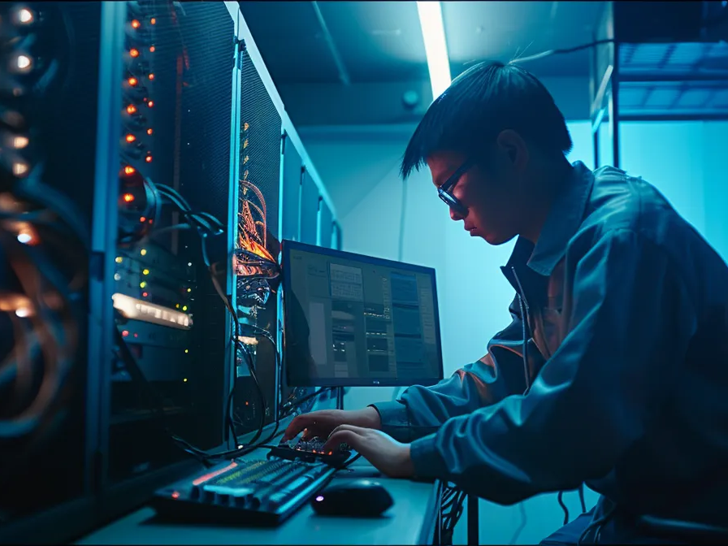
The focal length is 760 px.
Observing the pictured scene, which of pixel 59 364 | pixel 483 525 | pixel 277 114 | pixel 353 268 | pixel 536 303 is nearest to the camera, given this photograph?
pixel 59 364

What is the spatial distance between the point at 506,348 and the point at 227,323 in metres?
0.55

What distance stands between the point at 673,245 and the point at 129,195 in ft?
2.22

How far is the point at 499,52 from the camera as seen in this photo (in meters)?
3.92

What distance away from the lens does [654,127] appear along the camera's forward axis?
3.82 metres

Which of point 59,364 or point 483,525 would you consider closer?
point 59,364

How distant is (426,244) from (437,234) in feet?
0.26

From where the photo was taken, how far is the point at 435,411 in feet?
4.60

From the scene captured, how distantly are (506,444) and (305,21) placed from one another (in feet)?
10.2

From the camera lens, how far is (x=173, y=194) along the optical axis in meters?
1.12

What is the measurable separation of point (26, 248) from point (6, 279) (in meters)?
0.05

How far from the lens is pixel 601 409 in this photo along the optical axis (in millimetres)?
825

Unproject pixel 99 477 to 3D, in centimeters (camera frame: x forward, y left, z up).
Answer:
(78, 26, -20)

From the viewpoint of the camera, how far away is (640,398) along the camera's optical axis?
0.85m

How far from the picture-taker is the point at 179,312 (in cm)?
127

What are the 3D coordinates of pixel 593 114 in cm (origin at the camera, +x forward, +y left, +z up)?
(348, -106, 73)

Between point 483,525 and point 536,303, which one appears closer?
point 536,303

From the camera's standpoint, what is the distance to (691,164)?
12.4 ft

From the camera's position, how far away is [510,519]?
11.8 ft

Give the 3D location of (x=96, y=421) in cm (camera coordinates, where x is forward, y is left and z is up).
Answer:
(76, 26, -15)

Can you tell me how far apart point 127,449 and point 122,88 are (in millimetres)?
504

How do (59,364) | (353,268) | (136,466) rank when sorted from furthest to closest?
(353,268) → (136,466) → (59,364)

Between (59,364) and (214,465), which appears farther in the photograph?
(214,465)
